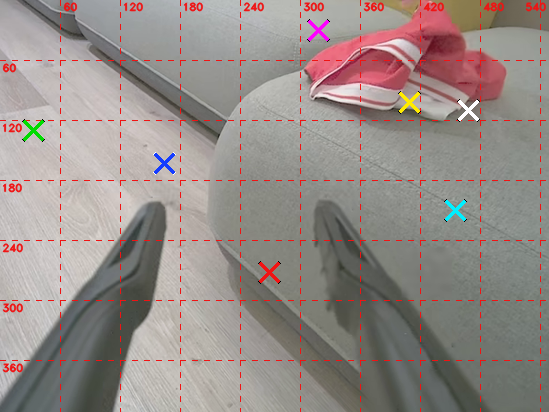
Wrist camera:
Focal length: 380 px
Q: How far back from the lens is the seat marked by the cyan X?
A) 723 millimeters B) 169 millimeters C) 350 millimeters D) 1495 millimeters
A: C
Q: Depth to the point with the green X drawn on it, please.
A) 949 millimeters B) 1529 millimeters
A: A
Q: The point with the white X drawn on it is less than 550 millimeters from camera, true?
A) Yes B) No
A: A
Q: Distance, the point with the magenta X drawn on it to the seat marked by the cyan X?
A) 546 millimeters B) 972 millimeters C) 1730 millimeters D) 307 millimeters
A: A
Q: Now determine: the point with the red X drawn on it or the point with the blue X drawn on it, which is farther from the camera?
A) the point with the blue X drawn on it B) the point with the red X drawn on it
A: A
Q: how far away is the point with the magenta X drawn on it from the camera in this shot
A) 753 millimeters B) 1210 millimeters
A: A
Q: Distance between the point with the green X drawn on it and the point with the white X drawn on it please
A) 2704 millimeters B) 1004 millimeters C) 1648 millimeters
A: B
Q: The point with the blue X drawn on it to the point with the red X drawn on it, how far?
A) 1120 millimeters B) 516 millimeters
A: B
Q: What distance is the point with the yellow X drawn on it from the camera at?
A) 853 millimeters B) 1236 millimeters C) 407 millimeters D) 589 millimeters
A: C
